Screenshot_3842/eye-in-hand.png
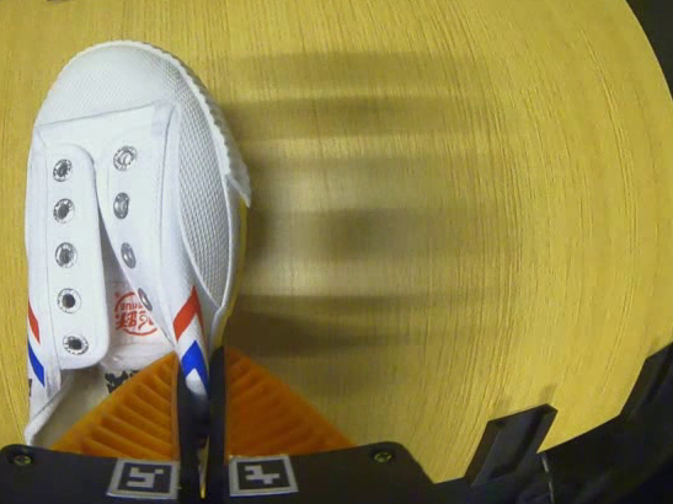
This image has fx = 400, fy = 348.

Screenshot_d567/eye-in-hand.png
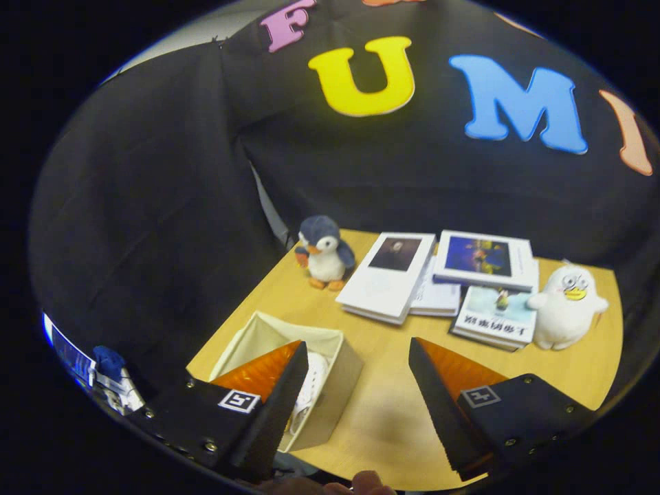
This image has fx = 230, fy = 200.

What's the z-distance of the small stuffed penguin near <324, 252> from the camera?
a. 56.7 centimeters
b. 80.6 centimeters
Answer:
a
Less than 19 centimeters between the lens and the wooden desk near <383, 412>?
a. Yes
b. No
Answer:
b
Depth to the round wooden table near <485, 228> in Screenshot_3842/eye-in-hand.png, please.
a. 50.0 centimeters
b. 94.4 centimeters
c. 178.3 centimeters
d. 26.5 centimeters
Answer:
d
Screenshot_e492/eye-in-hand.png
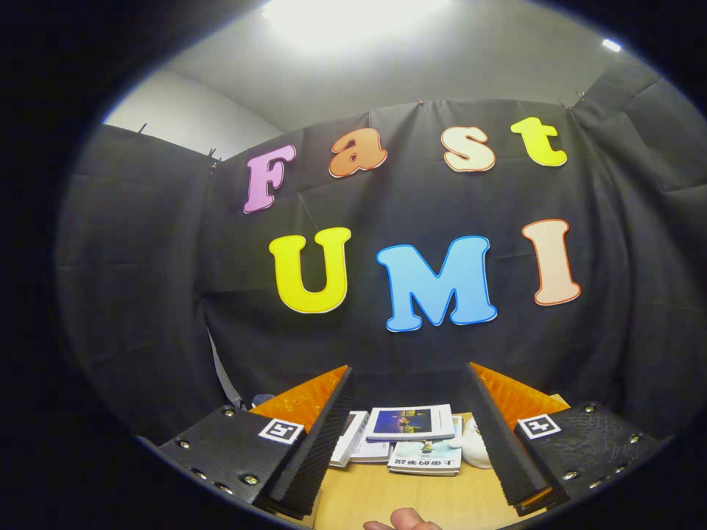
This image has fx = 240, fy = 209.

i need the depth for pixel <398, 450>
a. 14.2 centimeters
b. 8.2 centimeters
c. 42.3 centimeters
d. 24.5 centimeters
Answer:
c
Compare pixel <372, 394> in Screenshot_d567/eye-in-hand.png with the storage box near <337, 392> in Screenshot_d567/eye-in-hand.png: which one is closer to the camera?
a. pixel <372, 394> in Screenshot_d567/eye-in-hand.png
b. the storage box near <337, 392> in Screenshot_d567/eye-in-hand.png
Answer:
b
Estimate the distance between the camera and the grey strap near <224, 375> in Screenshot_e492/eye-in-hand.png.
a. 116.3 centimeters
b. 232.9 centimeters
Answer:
a
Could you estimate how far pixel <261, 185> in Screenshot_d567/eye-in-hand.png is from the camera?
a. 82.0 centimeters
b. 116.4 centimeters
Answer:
b
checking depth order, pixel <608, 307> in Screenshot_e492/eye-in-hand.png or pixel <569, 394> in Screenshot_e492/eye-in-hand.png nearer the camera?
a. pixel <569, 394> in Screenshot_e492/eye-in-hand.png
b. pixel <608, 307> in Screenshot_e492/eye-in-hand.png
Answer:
b
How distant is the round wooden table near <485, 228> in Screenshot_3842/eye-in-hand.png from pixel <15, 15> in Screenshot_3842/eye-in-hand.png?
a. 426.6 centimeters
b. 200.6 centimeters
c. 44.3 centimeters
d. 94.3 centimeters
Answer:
c
